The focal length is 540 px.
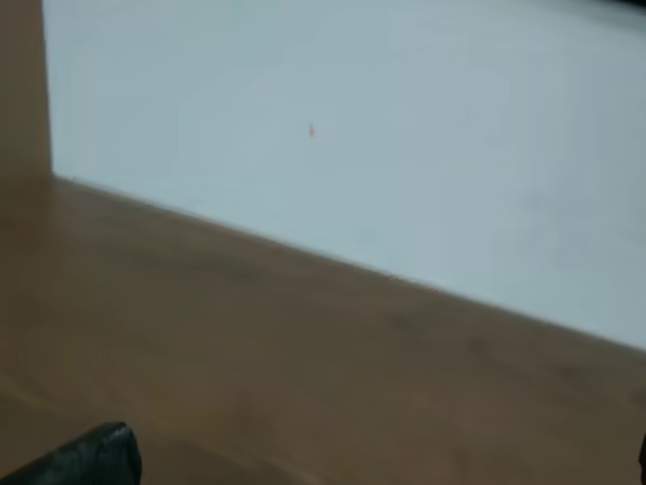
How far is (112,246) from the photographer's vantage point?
2.183 ft

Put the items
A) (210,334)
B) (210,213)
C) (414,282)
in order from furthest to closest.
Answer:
(210,213) > (414,282) > (210,334)

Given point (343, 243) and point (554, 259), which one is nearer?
point (554, 259)

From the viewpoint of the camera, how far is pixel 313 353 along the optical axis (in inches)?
21.55

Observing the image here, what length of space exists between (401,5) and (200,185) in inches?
13.74

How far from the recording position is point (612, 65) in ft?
1.777

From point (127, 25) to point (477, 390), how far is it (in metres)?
0.592

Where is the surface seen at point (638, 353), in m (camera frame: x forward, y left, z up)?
(0.642, -0.408, -0.144)

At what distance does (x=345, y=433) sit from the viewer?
1.511ft

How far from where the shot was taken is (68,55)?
0.729 metres

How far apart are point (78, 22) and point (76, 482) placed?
29.31 inches

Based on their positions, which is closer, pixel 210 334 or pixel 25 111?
pixel 210 334

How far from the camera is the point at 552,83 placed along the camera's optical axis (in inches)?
22.30

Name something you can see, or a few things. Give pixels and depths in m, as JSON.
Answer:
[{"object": "white wall", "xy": [488, 175], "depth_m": 0.627}]

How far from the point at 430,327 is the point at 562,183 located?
0.757 feet

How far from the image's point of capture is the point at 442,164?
2.094 feet

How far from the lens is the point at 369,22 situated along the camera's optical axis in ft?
1.974

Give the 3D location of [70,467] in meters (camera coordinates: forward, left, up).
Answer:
(0.080, 0.036, -0.032)
